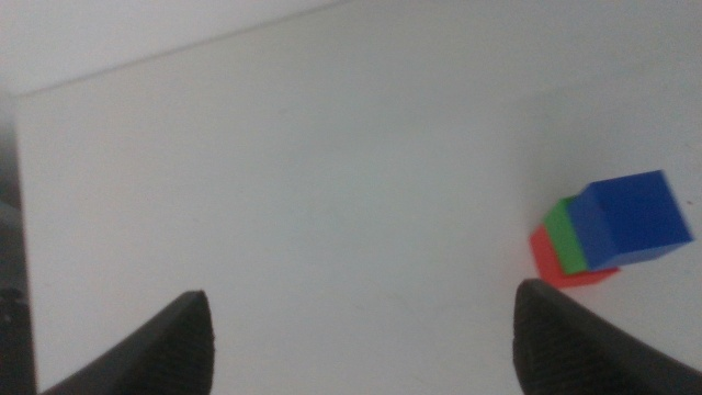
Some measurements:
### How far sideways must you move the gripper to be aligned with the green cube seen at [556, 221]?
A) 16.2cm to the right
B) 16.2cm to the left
A)

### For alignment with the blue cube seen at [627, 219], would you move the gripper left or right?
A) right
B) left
A)

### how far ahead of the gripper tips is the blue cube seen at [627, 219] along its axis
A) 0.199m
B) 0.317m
A)

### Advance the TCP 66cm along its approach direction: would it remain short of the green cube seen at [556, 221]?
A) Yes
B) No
B)

